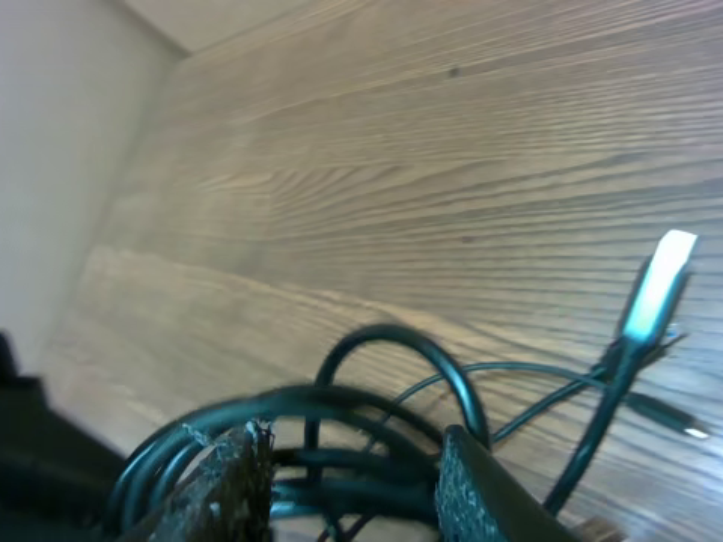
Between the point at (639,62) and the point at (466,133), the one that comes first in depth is the point at (639,62).
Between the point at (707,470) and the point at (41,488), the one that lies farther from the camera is the point at (707,470).
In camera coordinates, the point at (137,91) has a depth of 34 in.
